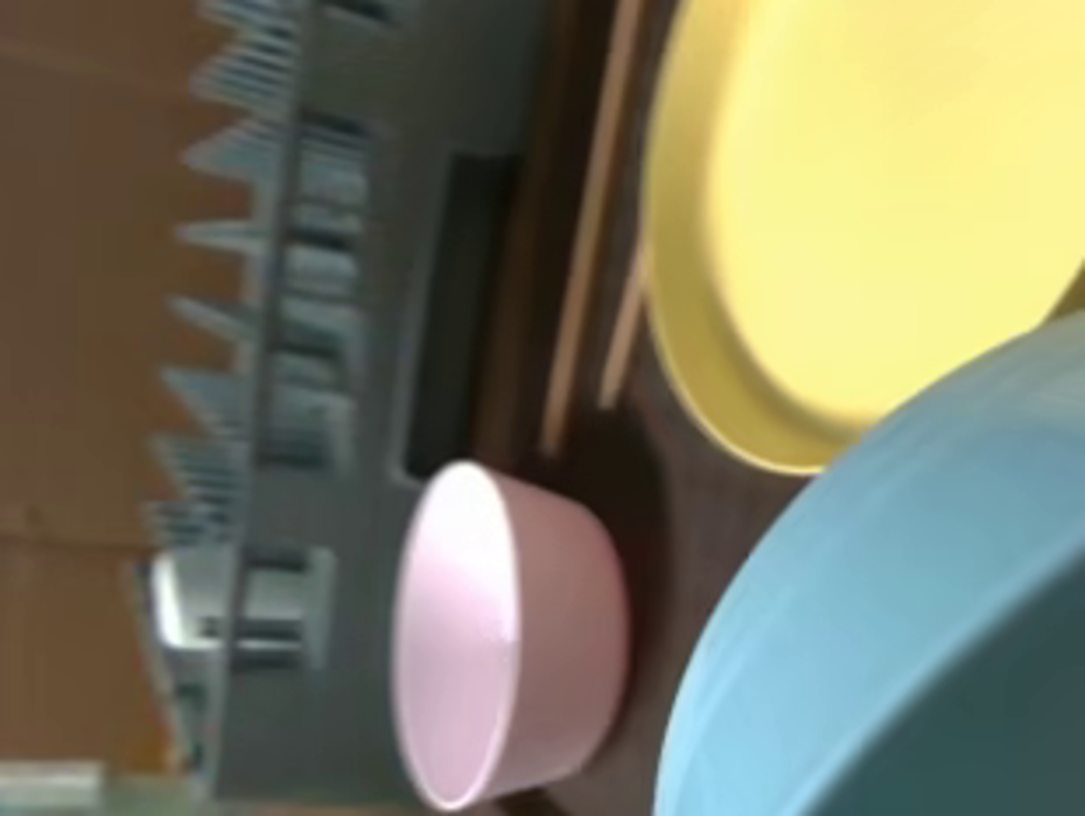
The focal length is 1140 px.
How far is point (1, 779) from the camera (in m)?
0.97
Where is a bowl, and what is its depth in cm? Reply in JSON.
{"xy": [484, 642], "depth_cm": 44.3}
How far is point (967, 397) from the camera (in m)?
0.10
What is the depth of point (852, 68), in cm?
28.7
